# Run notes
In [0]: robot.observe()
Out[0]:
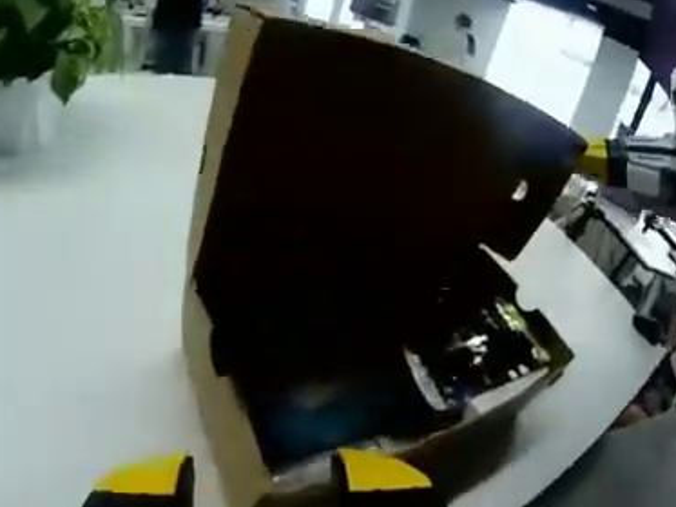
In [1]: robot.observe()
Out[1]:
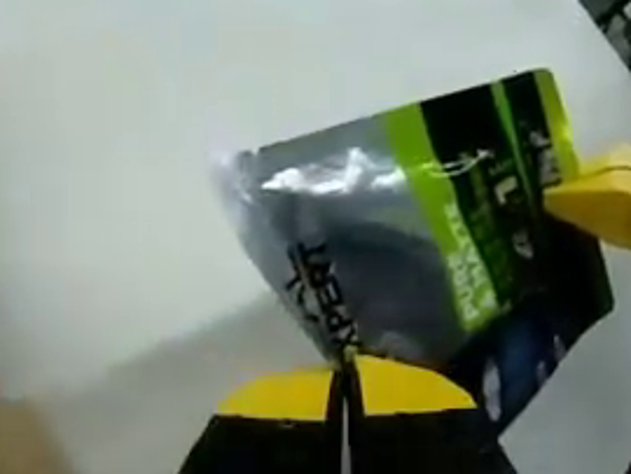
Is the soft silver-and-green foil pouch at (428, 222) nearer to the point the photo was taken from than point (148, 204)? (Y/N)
Y

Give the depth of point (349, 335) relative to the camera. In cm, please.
Approximately 13.3 centimeters

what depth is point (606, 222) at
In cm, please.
Approximately 16.4 centimeters

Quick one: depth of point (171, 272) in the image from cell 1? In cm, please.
Approximately 19.1 centimeters

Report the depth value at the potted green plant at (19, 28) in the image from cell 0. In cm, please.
Approximately 28.5 centimeters

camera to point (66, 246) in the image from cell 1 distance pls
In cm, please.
Approximately 17.5 centimeters

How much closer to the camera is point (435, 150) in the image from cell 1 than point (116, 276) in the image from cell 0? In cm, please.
15.6 centimeters

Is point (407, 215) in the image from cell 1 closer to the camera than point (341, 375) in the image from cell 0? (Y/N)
Y

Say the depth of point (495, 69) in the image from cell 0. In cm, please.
Approximately 478.8 centimeters

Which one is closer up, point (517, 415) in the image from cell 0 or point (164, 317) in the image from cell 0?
Point (164, 317) in the image from cell 0

